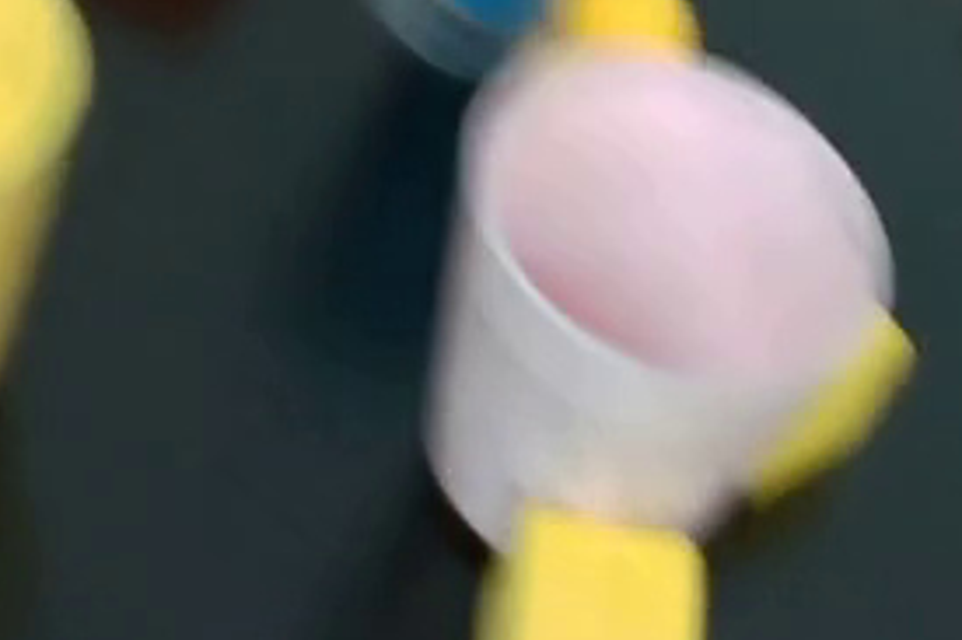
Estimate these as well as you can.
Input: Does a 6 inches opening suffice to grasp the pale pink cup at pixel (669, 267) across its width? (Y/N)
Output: Y
